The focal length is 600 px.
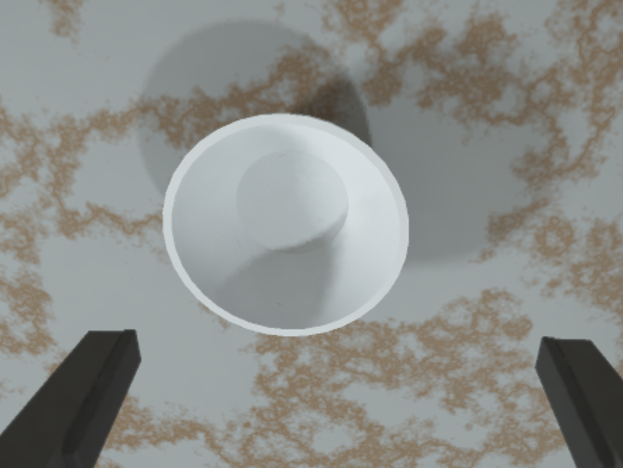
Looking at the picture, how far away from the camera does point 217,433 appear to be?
0.930 feet

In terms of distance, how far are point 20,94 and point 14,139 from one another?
18 mm

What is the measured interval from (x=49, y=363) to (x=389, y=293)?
155mm

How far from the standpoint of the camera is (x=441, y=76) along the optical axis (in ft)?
0.667

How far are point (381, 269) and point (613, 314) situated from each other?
105 mm

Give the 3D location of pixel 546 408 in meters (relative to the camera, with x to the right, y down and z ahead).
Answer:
(0.105, 0.078, 0.265)

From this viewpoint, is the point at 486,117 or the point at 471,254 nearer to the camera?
the point at 486,117

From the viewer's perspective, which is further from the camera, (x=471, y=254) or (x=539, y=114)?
(x=471, y=254)

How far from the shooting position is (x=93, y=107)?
21.6cm

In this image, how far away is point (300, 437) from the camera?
0.282m

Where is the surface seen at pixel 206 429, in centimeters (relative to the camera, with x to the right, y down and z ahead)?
(-4.9, 9.2, 28.3)

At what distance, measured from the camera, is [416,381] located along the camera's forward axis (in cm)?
26.3

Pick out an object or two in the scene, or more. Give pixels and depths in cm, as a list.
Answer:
- bowl [286, 224]: 22.8 cm

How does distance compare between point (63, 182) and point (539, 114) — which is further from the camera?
point (63, 182)

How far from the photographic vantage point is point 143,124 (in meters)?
0.218

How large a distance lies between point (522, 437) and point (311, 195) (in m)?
0.155

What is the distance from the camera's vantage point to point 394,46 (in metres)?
0.200

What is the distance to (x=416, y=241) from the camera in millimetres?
232
